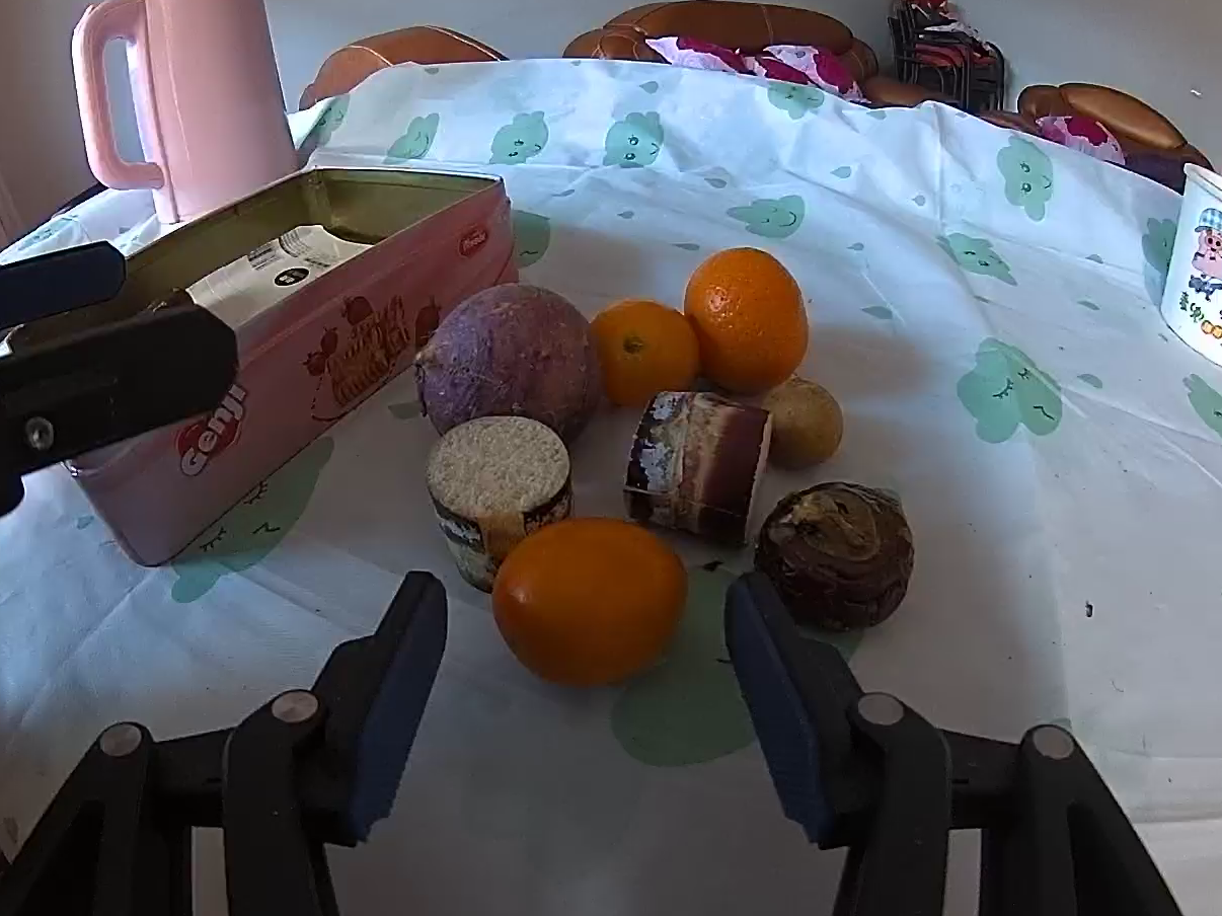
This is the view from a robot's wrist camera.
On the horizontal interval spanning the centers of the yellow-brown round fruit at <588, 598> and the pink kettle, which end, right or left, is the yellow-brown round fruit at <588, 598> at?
Right
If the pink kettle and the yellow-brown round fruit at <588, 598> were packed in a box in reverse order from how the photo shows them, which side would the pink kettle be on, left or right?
Right
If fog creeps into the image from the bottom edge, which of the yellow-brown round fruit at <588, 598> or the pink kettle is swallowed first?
The yellow-brown round fruit
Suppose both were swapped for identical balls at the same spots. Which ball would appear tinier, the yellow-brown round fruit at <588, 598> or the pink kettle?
The pink kettle
